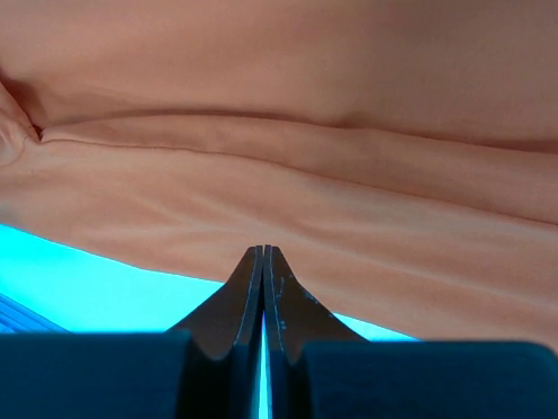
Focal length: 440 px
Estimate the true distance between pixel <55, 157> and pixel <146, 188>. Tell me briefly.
Approximately 64 millimeters.
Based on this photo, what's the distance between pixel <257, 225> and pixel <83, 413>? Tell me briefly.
About 205 millimeters, straight-line.
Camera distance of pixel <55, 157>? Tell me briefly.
Its depth is about 258 millimeters.
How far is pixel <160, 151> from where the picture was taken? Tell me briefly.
It's about 223 millimeters away.
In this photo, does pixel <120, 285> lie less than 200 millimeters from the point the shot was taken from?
no
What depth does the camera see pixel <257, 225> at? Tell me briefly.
It's 234 millimeters away.
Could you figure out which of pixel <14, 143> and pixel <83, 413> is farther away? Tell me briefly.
Looks like pixel <14, 143>.
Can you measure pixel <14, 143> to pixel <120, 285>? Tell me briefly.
Straight line: 133 millimeters.
